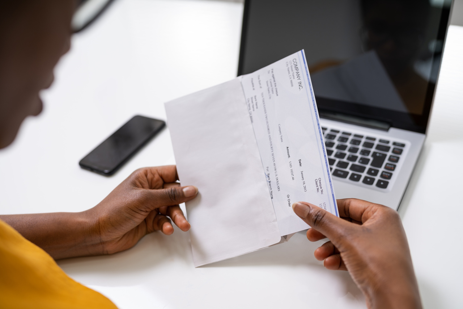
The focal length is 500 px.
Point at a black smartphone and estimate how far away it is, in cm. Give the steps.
Pixel: (121, 145)
Edge pixels: (88, 169), (161, 120)
Apparent size = sqrt((161 - 88)^2 + (169 - 120)^2) = 88 px
Actual size ≈ 14.1 cm
Distance from the camera = focal length * actual size / apparent size = 500 * 14.1 / 88 = 80.1 cm
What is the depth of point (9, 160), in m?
0.800
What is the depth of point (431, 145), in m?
0.749
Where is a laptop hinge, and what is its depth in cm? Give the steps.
Pixel: (355, 120)
Edge pixels: (318, 113), (390, 127)
Apparent size = sqrt((390 - 318)^2 + (127 - 113)^2) = 73 px
Actual size ≈ 11.0 cm
Distance from the camera = focal length * actual size / apparent size = 500 * 11.0 / 73 = 75.3 cm
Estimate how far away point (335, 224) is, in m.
0.537
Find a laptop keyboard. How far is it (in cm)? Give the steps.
Pixel: (364, 158)
Edge pixels: (326, 147), (399, 167)
Apparent size = sqrt((399 - 326)^2 + (167 - 147)^2) = 76 px
Actual size ≈ 10.5 cm
Distance from the camera = focal length * actual size / apparent size = 500 * 10.5 / 76 = 69.1 cm
